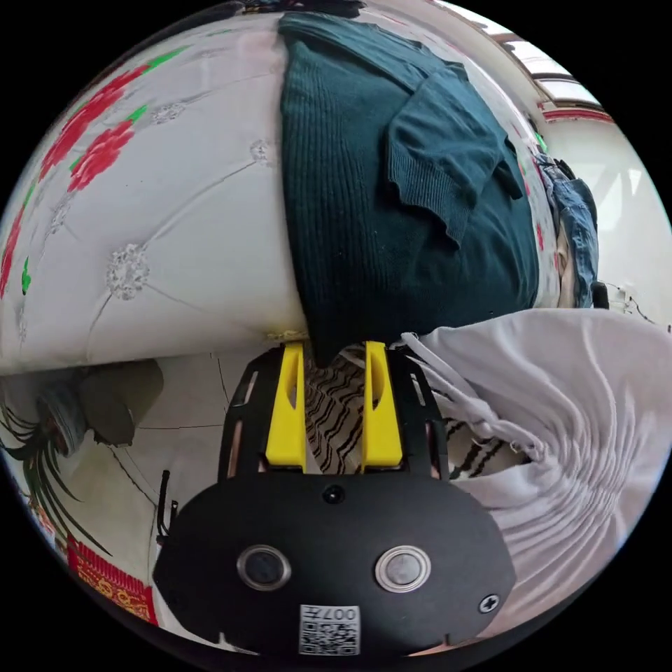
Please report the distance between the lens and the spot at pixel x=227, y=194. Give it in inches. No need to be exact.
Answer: I'd say 3 inches.
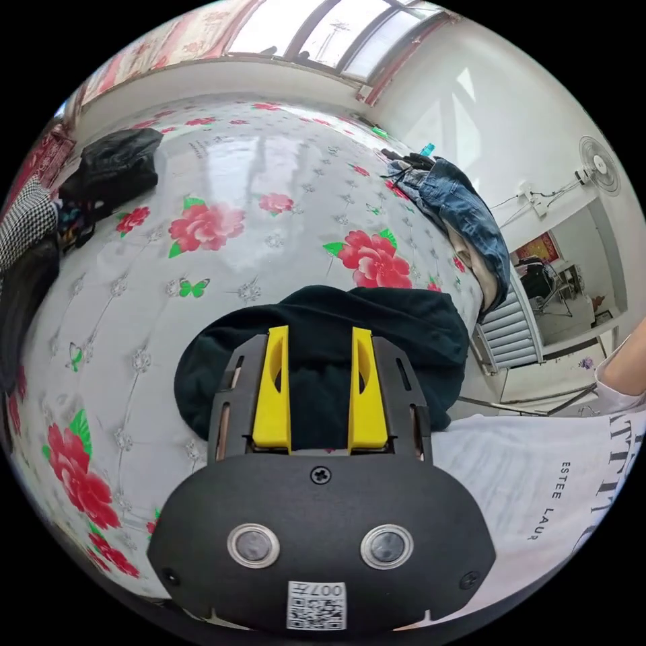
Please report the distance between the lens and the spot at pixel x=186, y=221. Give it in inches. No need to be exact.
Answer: I'd say 10 inches.
